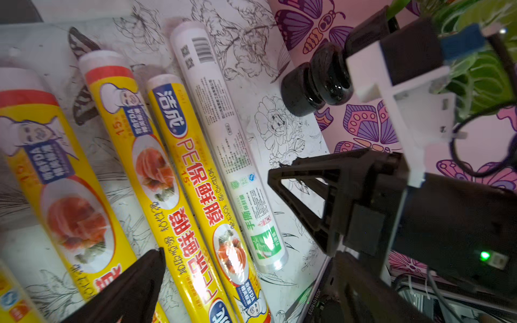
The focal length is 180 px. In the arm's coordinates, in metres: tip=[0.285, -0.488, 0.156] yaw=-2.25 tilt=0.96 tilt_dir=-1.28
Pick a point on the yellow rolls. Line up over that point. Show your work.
Yellow rolls: at (182, 171)
Where the gripper would land: (183, 239)
Error right in the image ≈ -0.004 m
Error up in the image ≈ 0.062 m
Image right, in the arm's axes = (cos(yaw), sin(yaw)) = (cos(-2.25), sin(-2.25)) = (-0.628, -0.778)
Image up, in the arm's axes = (-sin(yaw), cos(yaw)) = (0.778, -0.628)
Move = error right * image right + error up * image up = -0.004 * (-0.628, -0.778) + 0.062 * (0.778, -0.628) = (0.051, -0.036) m
Goal = tip + move = (0.285, -0.488) + (0.051, -0.036) = (0.336, -0.524) m
Length of the move = sqrt(0.051^2 + (-0.036)^2) = 0.062 m
Lined up before moving (within 0.02 m)? 0.062 >= 0.02, so no
